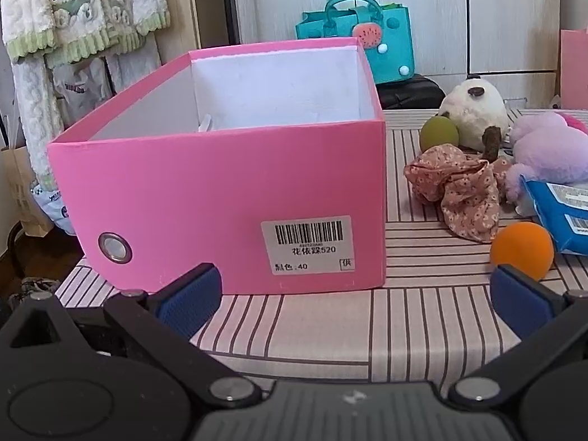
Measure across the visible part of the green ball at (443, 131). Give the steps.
Actual size ≈ 3.7 cm
Edge pixels: (419, 135), (457, 129)
Size in pixels = √((457 − 419)² + (135 − 129)²) = 38 px
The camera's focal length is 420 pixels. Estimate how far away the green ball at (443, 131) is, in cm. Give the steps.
Distance from the camera = focal length × actual size / size in pixels = 420 × 3.7 / 38 = 40.9 cm
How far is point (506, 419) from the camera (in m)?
0.05
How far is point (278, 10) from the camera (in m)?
1.11
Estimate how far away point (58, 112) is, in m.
0.82
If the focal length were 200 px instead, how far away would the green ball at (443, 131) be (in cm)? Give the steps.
Distance from the camera = focal length × actual size / size in pixels = 200 × 3.7 / 38 = 19.5 cm
